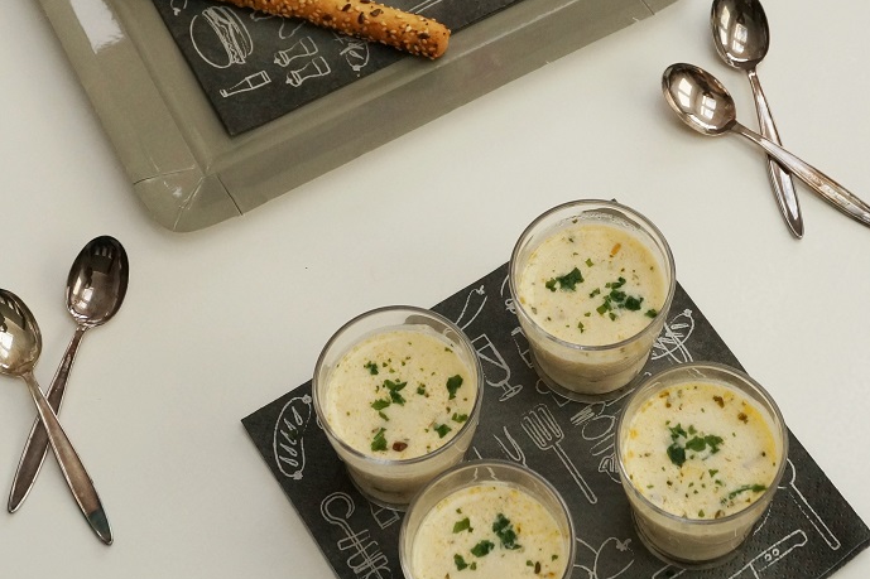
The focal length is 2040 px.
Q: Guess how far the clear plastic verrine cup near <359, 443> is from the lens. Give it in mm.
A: 697 mm.
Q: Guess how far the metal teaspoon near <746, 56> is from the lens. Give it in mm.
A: 789 mm.
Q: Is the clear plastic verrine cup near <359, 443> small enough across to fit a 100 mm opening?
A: Yep.
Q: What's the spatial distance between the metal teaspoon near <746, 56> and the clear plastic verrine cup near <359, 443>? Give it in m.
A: 0.218 m.
